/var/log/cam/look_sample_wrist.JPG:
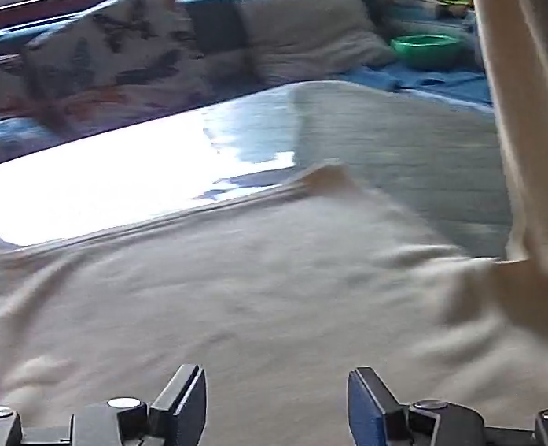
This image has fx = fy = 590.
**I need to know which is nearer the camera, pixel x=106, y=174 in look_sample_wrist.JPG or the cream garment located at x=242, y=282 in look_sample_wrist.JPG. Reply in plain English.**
It's the cream garment located at x=242, y=282 in look_sample_wrist.JPG.

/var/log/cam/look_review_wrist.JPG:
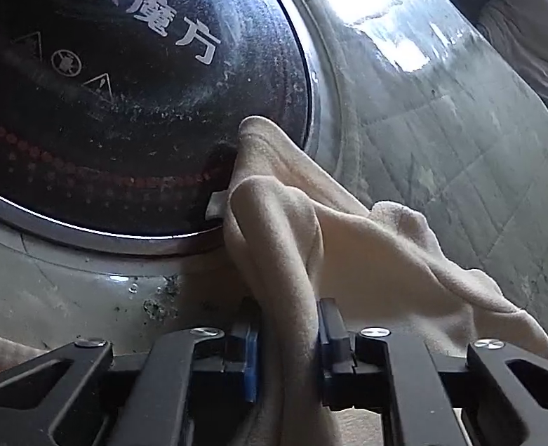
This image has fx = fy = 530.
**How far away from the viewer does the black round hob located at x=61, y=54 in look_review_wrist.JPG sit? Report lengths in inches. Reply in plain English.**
Close to 6.6 inches.

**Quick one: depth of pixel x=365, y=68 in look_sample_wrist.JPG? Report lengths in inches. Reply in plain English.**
87.9 inches from the camera.

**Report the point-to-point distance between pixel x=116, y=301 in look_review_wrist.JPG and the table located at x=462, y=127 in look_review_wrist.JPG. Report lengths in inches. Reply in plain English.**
My estimate is 12.7 inches.

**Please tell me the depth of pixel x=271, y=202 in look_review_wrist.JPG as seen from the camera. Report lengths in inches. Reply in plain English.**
The camera is 6.5 inches from pixel x=271, y=202 in look_review_wrist.JPG.

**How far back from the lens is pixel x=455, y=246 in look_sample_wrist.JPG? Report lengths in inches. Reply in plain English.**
13.9 inches from the camera.

